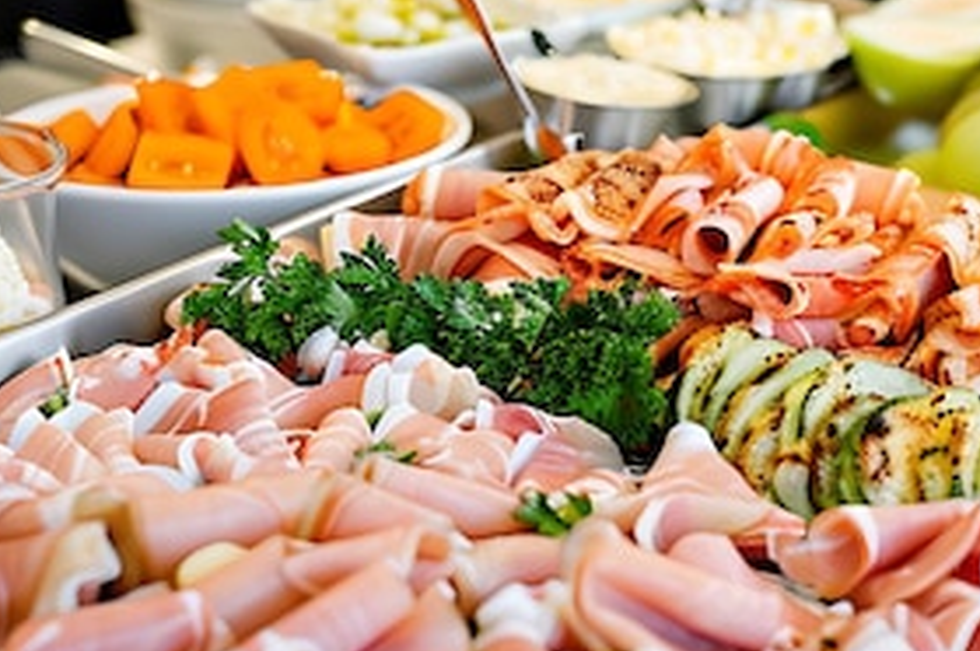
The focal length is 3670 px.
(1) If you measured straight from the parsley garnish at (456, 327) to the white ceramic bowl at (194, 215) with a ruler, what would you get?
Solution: 15.2 cm
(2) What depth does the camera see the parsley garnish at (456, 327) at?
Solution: 109.1 cm
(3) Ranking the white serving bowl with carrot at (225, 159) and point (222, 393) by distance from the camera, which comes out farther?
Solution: The white serving bowl with carrot at (225, 159)
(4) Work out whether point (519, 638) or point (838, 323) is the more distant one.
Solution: Point (838, 323)
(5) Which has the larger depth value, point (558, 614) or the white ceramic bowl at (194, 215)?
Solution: The white ceramic bowl at (194, 215)
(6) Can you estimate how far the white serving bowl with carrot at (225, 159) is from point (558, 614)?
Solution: 33.2 cm
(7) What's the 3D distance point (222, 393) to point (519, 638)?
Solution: 16.2 cm
